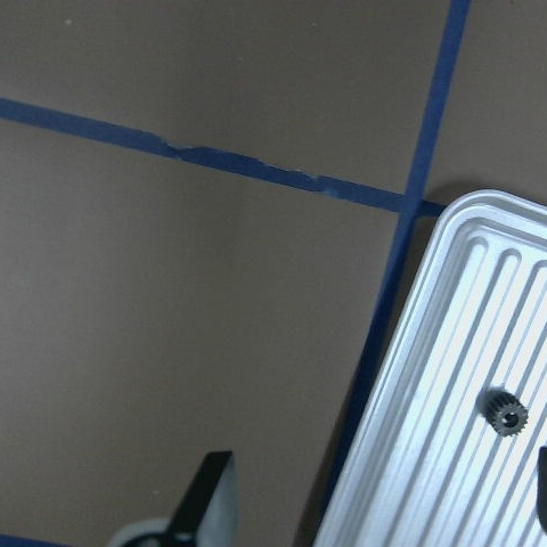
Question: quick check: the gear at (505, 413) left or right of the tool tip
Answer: right

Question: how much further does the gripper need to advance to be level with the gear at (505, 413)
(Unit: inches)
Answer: 5.0 in

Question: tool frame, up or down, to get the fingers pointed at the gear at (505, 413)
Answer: down

